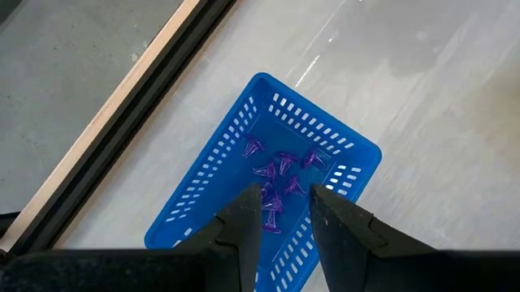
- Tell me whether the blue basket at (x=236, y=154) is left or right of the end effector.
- left
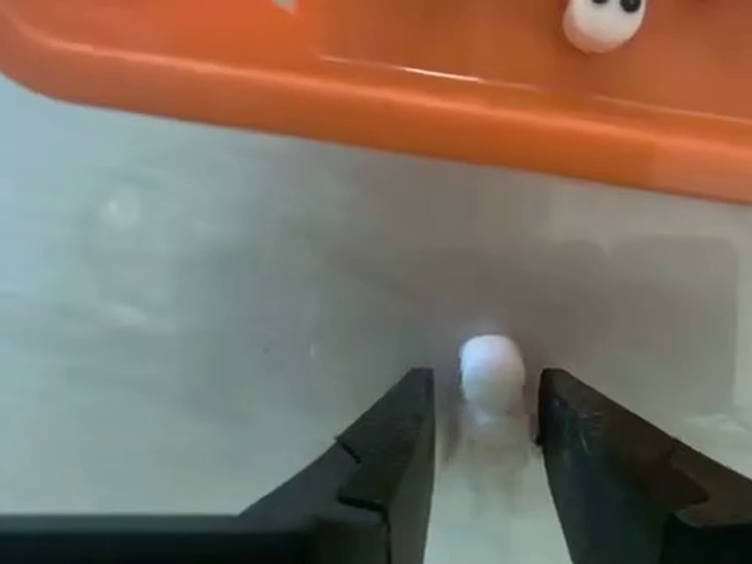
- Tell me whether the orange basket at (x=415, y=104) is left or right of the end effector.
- left
